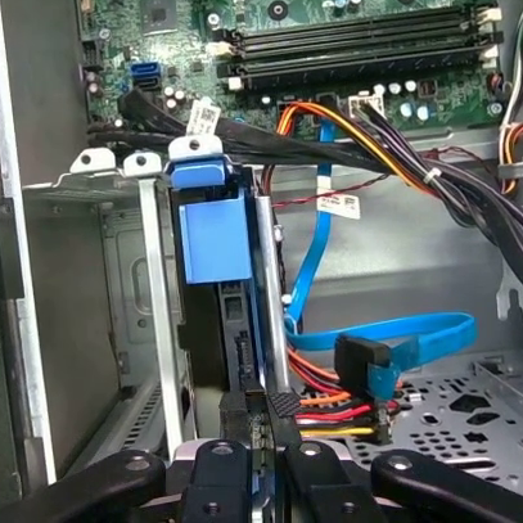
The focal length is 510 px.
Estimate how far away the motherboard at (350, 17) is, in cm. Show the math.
Actual span ≈ 24.1 cm
Endpoints: (79, 17), (499, 17)
Span in pixels = 499 - 79 = 420 px
Distance from the camera = focal length × actual span / span in pixels = 510 × 24.1 / 420 = 29.3 cm
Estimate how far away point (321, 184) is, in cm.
26.0
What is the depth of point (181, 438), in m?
0.172
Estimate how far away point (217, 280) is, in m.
0.167
